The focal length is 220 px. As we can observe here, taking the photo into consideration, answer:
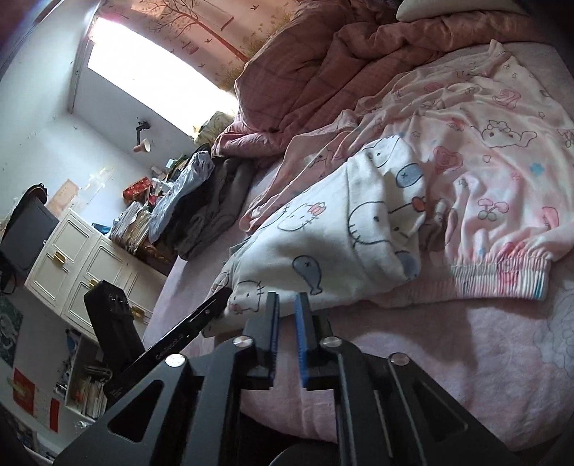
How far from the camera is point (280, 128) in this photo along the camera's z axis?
475 mm

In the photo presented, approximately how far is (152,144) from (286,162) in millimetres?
1917

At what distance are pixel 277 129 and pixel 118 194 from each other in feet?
6.224

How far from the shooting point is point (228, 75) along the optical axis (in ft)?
3.542

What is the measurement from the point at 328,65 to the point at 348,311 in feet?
1.563

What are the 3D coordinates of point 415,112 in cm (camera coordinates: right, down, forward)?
(14.2, -14.4, 18.3)

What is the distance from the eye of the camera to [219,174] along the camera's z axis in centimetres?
56.6

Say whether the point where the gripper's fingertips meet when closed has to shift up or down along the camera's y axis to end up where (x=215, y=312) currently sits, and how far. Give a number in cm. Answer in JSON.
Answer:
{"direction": "down", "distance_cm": 3.2}

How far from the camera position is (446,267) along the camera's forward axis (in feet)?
0.301

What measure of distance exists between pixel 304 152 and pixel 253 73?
9.80 inches

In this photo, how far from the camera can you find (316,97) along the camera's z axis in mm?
397

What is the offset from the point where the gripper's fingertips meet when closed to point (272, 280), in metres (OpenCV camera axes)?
(-0.013, -0.007, 0.035)

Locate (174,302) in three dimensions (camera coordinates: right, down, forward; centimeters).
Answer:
(-31.2, 16.6, 53.6)

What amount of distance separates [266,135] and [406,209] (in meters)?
0.474

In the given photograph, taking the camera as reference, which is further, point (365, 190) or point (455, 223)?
point (365, 190)

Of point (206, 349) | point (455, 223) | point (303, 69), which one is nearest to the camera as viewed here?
point (455, 223)

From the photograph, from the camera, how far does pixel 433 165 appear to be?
0.443 ft

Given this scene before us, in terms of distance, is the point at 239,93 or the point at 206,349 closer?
the point at 206,349

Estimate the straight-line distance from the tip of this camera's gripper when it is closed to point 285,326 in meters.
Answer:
0.057

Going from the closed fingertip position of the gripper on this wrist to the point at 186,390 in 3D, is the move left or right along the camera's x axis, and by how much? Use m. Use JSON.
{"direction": "left", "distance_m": 0.034}

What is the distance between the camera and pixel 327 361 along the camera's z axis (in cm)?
7.2

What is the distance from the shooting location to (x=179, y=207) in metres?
0.501

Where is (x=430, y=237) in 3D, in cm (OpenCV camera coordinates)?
(8.1, -0.2, 10.6)

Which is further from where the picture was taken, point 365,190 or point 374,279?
point 365,190

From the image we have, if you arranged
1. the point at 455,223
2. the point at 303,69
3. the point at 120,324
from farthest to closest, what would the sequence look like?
the point at 303,69, the point at 120,324, the point at 455,223

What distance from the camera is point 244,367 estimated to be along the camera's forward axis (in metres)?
0.068

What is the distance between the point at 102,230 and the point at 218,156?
1.444m
